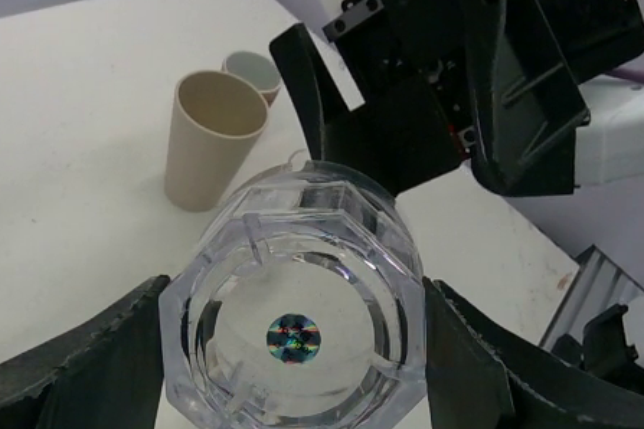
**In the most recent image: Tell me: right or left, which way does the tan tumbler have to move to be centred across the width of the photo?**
right

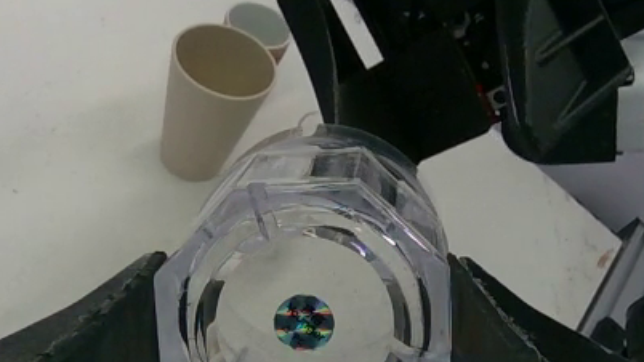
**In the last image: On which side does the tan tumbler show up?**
left

